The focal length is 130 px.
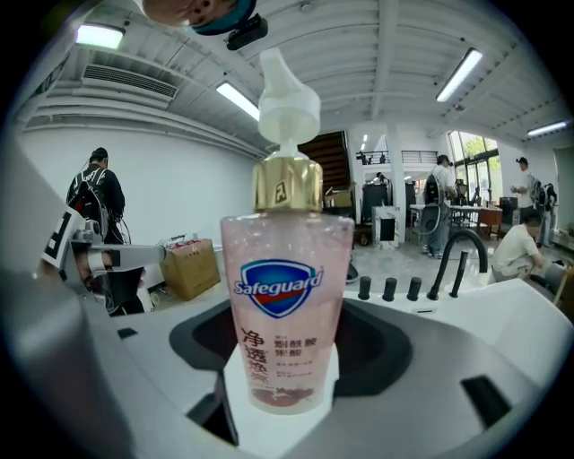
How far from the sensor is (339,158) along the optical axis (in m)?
3.568

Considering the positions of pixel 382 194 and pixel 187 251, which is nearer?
pixel 187 251

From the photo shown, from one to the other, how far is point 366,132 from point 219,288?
4.424 m

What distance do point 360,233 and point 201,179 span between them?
3.451m

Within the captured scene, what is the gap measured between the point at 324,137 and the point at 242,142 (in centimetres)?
210.1

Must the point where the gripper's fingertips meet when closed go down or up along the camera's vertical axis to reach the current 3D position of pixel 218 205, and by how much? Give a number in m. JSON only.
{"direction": "up", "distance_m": 0.583}

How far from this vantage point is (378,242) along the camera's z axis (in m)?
2.310

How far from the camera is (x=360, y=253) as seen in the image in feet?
7.602

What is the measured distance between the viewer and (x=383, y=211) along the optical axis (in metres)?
2.165

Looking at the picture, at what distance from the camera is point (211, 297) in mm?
1463

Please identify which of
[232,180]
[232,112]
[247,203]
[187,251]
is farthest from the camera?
[247,203]

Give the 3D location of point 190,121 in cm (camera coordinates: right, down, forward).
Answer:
(-155.9, -173.8, 152.0)

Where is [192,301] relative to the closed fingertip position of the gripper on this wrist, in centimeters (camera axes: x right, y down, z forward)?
(-117.3, 82.1, 123.7)

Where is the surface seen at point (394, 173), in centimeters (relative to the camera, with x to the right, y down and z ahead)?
(217.4, -117.8, 225.6)

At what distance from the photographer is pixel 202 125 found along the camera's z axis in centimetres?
171.2

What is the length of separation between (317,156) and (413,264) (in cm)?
359.4

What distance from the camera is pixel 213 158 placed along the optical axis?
2.481 metres

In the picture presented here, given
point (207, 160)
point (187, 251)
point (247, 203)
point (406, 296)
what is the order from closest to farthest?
point (406, 296), point (187, 251), point (207, 160), point (247, 203)

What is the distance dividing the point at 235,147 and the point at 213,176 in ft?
2.929

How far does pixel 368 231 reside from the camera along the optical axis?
2.699 metres

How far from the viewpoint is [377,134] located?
2711mm

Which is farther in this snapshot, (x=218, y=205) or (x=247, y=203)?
(x=247, y=203)

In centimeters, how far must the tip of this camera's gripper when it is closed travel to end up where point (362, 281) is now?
51.8

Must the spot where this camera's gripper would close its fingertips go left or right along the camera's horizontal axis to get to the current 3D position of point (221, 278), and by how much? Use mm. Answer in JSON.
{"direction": "left", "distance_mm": 1035}

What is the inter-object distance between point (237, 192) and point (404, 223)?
389.3cm

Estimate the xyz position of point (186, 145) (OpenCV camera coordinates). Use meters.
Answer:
(-1.874, -1.568, 1.910)

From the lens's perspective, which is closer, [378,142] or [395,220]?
[395,220]
